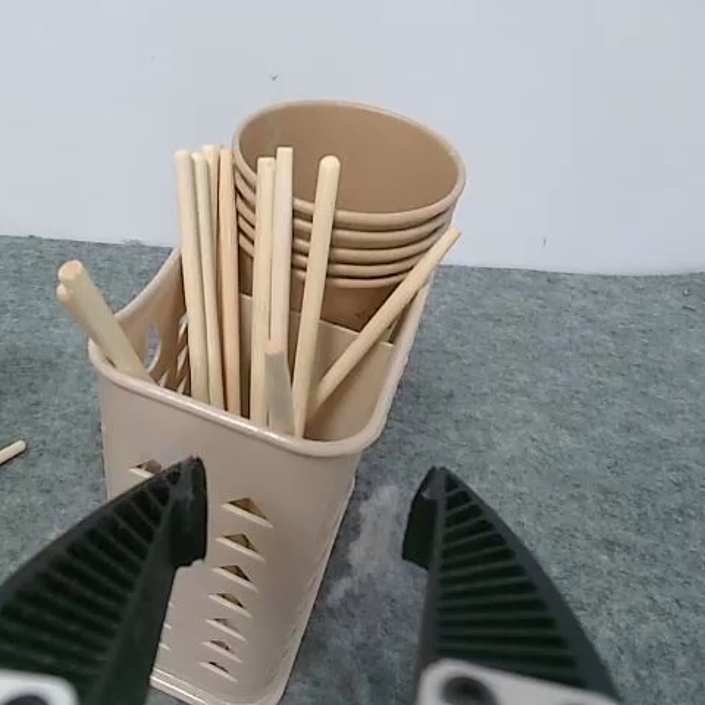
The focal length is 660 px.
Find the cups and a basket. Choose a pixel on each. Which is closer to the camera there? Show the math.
Cups: at (353, 182), depth ≈ 24.9 cm
Basket: at (257, 486), depth ≈ 16.5 cm
Comparison: 16.5 < 24.9
Answer: basket
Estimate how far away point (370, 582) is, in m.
0.302
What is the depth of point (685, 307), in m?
0.510
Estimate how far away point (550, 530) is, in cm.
33.4
